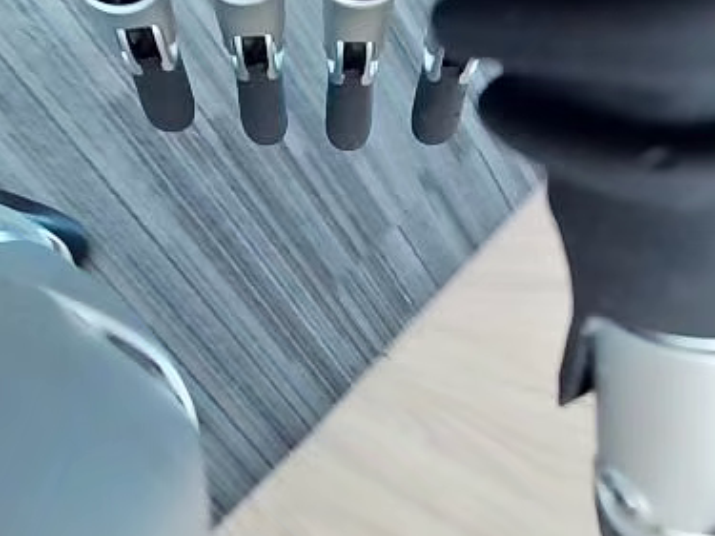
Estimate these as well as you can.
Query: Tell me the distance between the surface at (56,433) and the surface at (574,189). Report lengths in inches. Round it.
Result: 6
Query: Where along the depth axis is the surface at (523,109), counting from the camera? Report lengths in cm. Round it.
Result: 8
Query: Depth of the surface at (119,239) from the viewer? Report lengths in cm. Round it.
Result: 57
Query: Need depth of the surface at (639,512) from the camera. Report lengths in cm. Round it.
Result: 12
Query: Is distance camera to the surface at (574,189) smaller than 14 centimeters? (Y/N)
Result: Y
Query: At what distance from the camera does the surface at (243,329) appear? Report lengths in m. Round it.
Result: 0.65
